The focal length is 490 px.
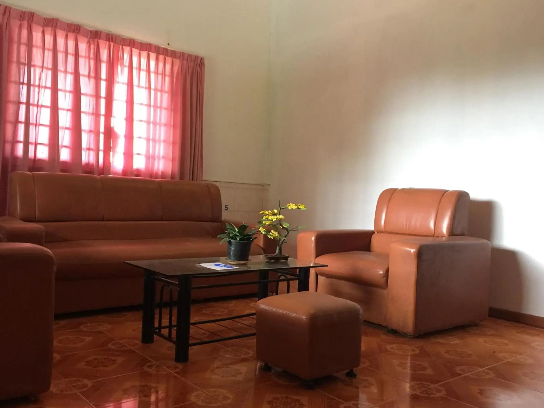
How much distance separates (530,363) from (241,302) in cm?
201

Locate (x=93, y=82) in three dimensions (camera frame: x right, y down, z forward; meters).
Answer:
(-1.62, -1.10, 4.43)

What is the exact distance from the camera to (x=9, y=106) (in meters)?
3.95

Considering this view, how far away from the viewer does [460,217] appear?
3496 millimetres

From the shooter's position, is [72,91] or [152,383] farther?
[72,91]

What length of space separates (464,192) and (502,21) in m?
1.38

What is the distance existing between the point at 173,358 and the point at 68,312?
109 centimetres

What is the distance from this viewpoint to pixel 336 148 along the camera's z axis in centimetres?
515

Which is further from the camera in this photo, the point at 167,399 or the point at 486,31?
the point at 486,31

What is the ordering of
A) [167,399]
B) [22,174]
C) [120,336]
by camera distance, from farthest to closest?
[22,174] → [120,336] → [167,399]

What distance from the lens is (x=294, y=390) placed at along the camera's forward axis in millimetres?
2143

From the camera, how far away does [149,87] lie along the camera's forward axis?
4.81m

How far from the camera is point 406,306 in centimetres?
303

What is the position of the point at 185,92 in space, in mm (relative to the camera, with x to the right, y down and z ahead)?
(-902, -1162, 5097)

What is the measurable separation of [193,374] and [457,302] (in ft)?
6.13

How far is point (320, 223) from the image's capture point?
17.5 ft

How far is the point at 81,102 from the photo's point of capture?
172 inches

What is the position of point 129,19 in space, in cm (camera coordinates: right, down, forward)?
(-138, -178, 475)

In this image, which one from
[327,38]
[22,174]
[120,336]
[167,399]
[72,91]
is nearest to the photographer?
[167,399]

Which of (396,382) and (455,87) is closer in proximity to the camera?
(396,382)

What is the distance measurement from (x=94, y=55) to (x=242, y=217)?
2365mm

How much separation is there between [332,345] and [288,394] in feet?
0.98

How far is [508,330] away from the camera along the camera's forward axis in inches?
133
